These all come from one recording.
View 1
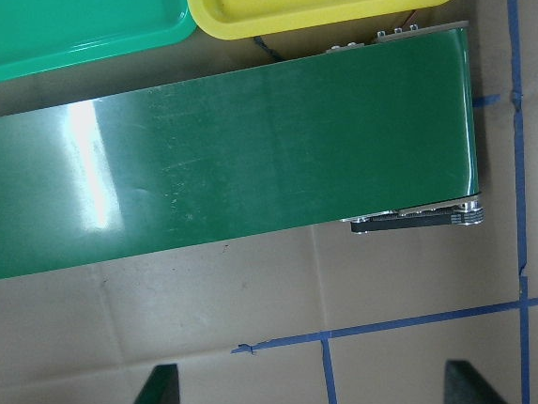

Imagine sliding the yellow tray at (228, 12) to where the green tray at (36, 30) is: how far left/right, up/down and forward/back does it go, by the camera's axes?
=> left: 19.3 cm, down: 1.6 cm, forward: 0.2 cm
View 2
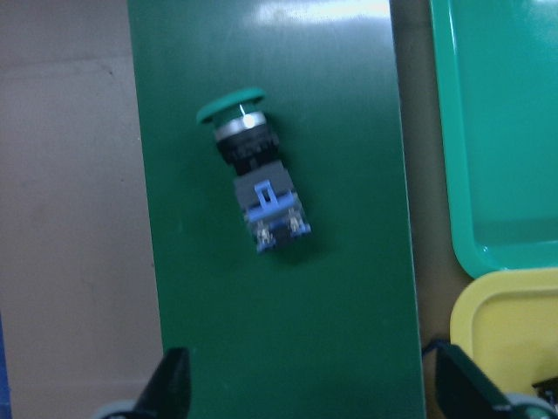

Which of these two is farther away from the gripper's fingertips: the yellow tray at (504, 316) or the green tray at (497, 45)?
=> the green tray
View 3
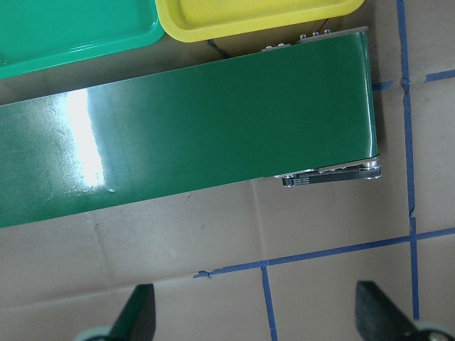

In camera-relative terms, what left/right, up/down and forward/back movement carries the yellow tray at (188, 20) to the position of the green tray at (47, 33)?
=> left: 18.8 cm, down: 1.6 cm, forward: 0.0 cm
